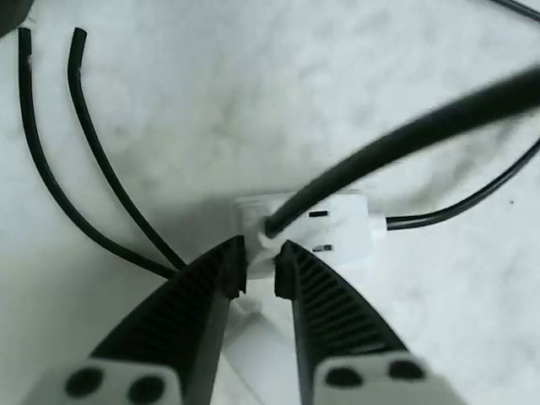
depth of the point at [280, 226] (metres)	0.127
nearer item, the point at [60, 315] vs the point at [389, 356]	point at [389, 356]
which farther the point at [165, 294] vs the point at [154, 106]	point at [154, 106]
